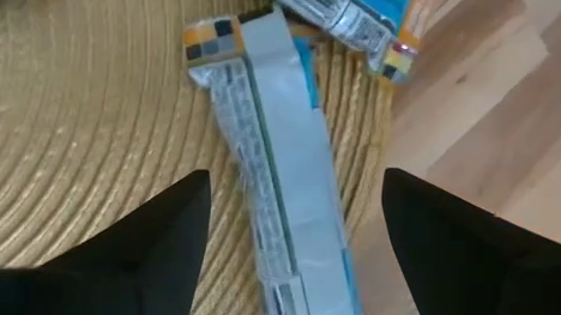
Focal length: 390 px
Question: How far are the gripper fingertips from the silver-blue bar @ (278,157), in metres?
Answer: Roughly 0.009 metres

